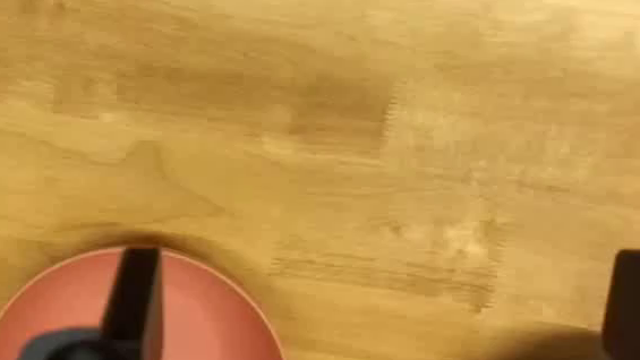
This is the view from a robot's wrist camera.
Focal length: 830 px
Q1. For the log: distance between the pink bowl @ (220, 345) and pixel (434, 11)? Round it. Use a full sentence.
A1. The distance from the pink bowl @ (220, 345) to pixel (434, 11) is 23 cm.

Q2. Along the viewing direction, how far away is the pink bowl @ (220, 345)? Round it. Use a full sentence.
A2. The camera is separated from the pink bowl @ (220, 345) by 50 cm.

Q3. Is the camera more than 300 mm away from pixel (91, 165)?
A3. yes

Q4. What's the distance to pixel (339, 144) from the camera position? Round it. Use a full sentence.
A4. From the lens, pixel (339, 144) is about 49 cm away.

